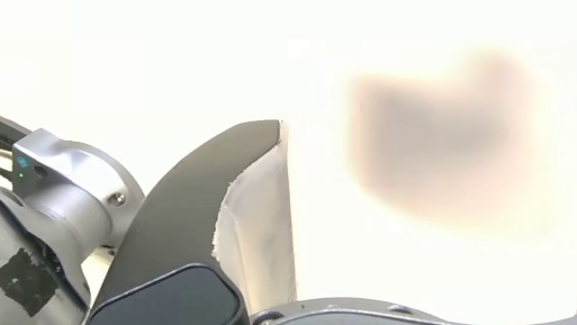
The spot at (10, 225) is 8.2 cm above the table.
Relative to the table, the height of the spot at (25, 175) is 3.0 cm.
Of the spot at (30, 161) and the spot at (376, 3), the spot at (30, 161) is higher.
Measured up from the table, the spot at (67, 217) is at 5.1 cm.
